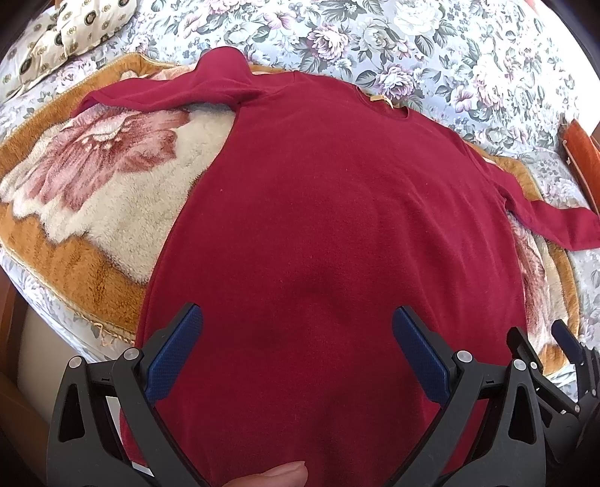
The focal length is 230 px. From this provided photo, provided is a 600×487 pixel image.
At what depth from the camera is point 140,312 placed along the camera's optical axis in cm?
12.1

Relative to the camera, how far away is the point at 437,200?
19.6 cm

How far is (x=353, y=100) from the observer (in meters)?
0.297

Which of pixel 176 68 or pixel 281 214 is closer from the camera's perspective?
pixel 281 214

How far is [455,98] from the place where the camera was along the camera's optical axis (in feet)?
1.067

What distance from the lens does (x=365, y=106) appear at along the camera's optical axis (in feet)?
0.970

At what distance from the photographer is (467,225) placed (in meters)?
0.192

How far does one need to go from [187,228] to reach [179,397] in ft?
0.353

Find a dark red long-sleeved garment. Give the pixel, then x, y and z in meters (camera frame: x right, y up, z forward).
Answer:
[330,209], at (0.024, 0.026, 0.164)

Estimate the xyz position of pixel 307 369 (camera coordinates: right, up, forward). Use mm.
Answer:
(6, -67, 112)

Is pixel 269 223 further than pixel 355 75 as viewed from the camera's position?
No

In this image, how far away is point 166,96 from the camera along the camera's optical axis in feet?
0.702

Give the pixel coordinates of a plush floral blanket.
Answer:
(98, 209)

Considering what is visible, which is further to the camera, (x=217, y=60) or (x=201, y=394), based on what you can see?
(x=217, y=60)

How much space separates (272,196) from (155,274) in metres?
0.097

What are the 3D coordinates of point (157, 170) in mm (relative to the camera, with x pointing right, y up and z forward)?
(-119, 64, 164)

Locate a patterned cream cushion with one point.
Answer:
(75, 29)

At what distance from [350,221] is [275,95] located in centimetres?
19.6

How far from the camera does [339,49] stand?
0.315 metres

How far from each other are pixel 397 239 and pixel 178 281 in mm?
152
